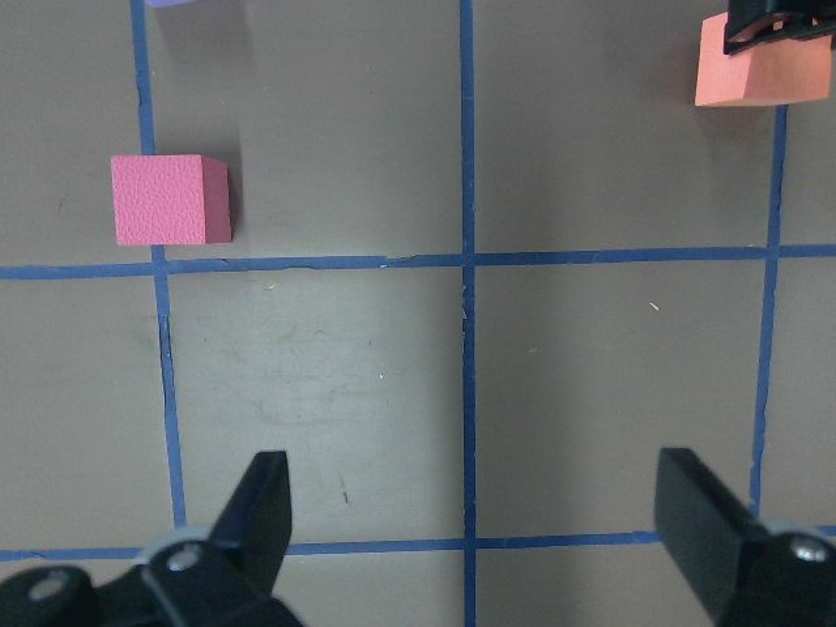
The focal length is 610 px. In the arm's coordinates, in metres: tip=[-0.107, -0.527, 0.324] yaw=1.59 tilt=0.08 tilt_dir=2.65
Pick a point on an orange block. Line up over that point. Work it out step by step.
Orange block: pixel (781, 72)
Spot straight below the gripper: (436, 305)
Error right in the image ≈ 0.227 m
Error up in the image ≈ 0.159 m
Image right, in the arm's axes = (cos(yaw), sin(yaw)) = (cos(1.59), sin(1.59)) = (-0.019, 1.000)
Image up, in the arm's axes = (-sin(yaw), cos(yaw)) = (-1.000, -0.019)
Move = error right · image right + error up · image up = 0.227 · (-0.019, 1.000) + 0.159 · (-1.000, -0.019) = (-0.163, 0.224) m
Goal = tip + move = (-0.107, -0.527) + (-0.163, 0.224) = (-0.270, -0.303) m
Distance to move = √((-0.163)² + 0.224²) = 0.277 m
Lined up before the move (within 0.02 m)? 0.277 ≥ 0.02, so no
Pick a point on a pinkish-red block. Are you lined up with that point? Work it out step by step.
Pinkish-red block: pixel (170, 196)
Spot straight below the gripper: (436, 305)
Error right in the image ≈ -0.178 m
Error up in the image ≈ 0.083 m
Image right, in the arm's axes = (cos(yaw), sin(yaw)) = (cos(1.59), sin(1.59)) = (-0.019, 1.000)
Image up, in the arm's axes = (-sin(yaw), cos(yaw)) = (-1.000, -0.019)
Move = error right · image right + error up · image up = -0.178 · (-0.019, 1.000) + 0.083 · (-1.000, -0.019) = (-0.080, -0.180) m
Goal = tip + move = (-0.107, -0.527) + (-0.080, -0.180) = (-0.187, -0.707) m
Distance to move = √((-0.080)² + (-0.180)²) = 0.197 m
Lined up (within 0.02 m)? 0.197 ≥ 0.02, so no
